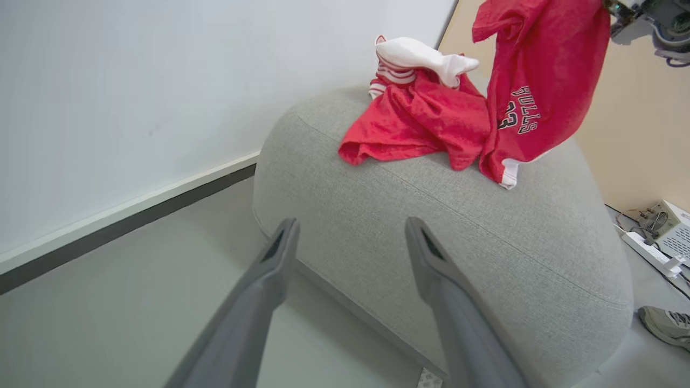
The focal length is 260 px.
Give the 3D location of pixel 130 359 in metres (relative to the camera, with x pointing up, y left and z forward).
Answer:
(-0.227, 0.318, 0.370)

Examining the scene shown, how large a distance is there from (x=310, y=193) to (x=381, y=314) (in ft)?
0.702

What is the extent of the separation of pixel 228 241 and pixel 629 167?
1.468m

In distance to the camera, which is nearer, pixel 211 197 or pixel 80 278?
pixel 80 278

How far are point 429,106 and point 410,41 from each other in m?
0.105

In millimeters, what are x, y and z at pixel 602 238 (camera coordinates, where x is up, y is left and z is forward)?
(-43, -326, 320)

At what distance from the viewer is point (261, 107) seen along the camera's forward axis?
0.647 metres

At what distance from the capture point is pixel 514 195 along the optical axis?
327 mm

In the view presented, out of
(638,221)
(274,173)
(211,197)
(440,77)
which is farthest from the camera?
(638,221)

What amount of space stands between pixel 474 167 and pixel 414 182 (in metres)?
0.089

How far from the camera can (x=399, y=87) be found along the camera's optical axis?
0.396m

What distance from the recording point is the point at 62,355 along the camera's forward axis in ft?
1.129

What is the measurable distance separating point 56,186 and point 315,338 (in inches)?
18.88

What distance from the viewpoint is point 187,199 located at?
60.1 cm

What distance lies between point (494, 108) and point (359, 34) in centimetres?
64.8

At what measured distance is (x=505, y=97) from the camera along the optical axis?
322mm

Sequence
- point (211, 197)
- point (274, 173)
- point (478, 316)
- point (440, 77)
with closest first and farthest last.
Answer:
point (478, 316)
point (440, 77)
point (274, 173)
point (211, 197)

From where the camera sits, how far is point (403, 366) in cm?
48.2

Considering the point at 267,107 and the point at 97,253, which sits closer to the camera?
the point at 97,253

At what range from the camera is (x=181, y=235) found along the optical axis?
549mm

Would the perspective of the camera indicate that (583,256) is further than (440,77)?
No

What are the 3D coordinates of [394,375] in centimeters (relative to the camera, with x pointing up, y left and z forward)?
(-30.6, -8.7, 46.5)

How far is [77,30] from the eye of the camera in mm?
303
